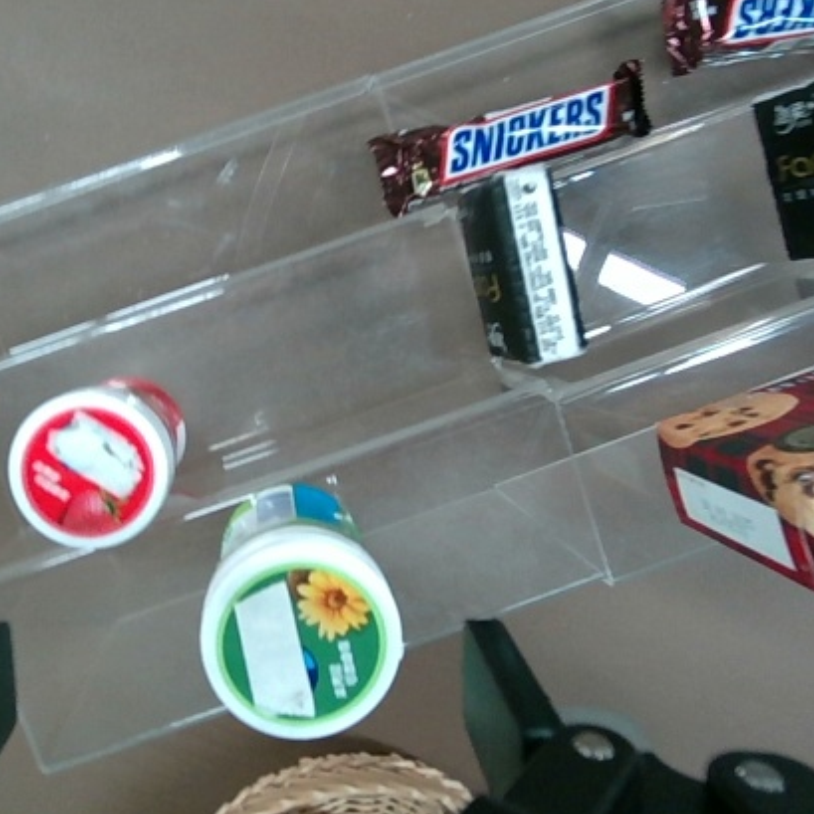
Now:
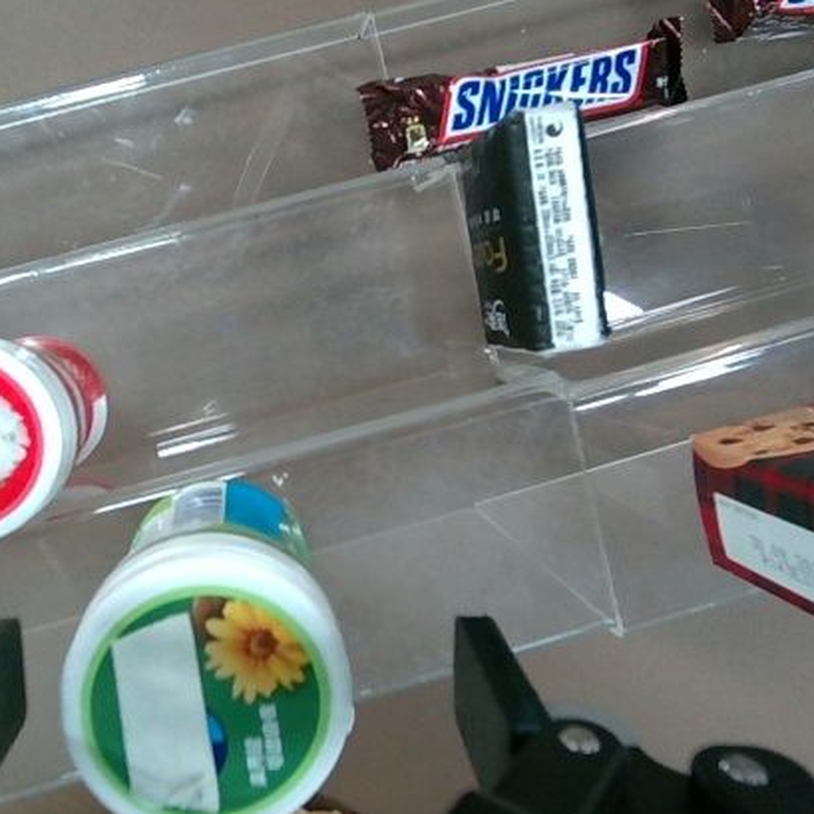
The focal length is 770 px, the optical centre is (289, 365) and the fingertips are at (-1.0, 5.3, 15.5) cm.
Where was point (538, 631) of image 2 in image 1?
[545, 586]
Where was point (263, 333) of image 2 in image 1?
[307, 359]
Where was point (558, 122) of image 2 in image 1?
[532, 182]
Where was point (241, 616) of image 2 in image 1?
[321, 581]
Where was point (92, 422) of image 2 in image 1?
[177, 445]
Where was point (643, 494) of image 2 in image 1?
[626, 470]
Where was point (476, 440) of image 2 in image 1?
[484, 438]
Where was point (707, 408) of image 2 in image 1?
[673, 398]
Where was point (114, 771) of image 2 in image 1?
[242, 692]
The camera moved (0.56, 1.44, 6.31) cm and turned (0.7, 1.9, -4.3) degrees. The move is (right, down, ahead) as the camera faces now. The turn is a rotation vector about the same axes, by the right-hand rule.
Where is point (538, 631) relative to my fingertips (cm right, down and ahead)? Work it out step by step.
Same point in image 1: (545, 586)
Lens distortion: small
With the camera's turn undone = (545, 586) rotated by (-0.7, -1.9, 4.3) degrees = (500, 611)
Disparity in x = 500 - 538 = -38 px
Pixels from centre = 500 - 289 = 211 px
Depth = (focal length · move right - pixels from centre · move ahead) / disparity = (770 · 0.56 - 211 · 6.31) / (-38) = (431.2 - 1331.41) / (-38) = -900.21 / (-38) = 23.7 cm
Right of the camera = (x - centre x) · depth / focal length = (538 - 289) · 23.7 / 770 = 7.7 cm
Down from the camera = (y - centre y) · depth / focal length = (631 - 365) · 23.7 / 770 = 8.2 cm
Offset = (right, down, depth) - fingertips = (7.7, 8.2, 23.7) - (-1.0, 5.3, 15.5) = (8.7, 2.9, 8.2) cm
Between the fingers? no
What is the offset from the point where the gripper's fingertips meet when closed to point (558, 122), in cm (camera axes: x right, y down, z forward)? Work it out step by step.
Same point in image 1: (532, 182)
Lens distortion: small
With the camera's turn undone = (532, 182) rotated by (-0.7, -1.9, 4.3) degrees = (516, 211)
Disparity in y = 211 - 122 = 89 px
Pixels from centre = 211 - 365 = -154 px
Depth = (focal length · move down - pixels from centre · move ahead) / disparity = (770 · 1.44 - (-154) · 6.31) / 89 = (1108.8 - (-971.74)) / 89 = 2080.54 / 89 = 23.4 cm
Right of the camera = (x - centre x) · depth / focal length = (558 - 289) · 23.4 / 770 = 8.2 cm
Down from the camera = (y - centre y) · depth / focal length = (122 - 365) · 23.4 / 770 = -7.4 cm
Offset = (right, down, depth) - fingertips = (8.2, -7.4, 23.4) - (-1.0, 5.3, 15.5) = (9.2, -12.7, 7.9) cm
Between the fingers? no
